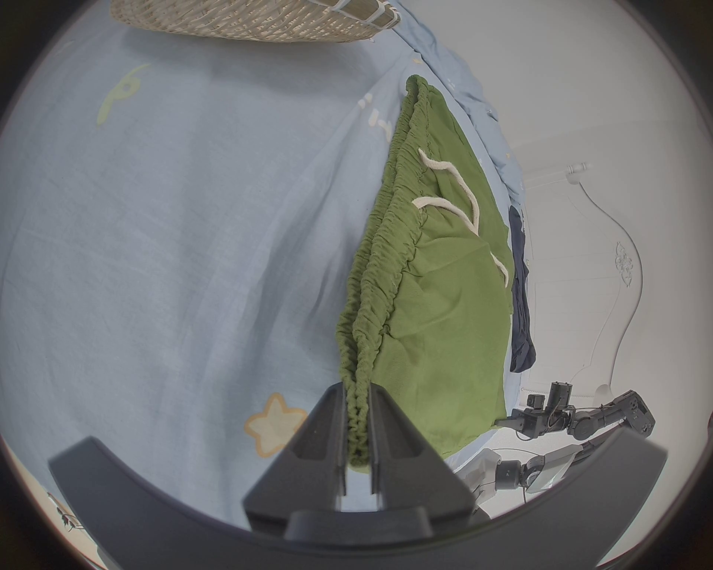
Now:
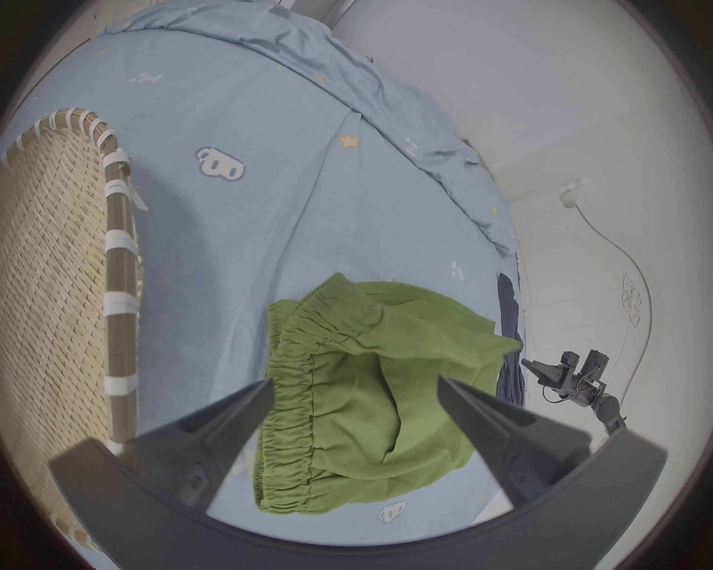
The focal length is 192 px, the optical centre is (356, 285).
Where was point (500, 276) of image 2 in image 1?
[511, 208]
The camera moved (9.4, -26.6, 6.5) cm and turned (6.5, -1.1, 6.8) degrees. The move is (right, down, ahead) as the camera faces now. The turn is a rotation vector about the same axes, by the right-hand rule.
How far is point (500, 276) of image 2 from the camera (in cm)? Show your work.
In image 1: (511, 208)
Lens distortion: too large to triangulate
Depth by eye ≈ 53.2 cm
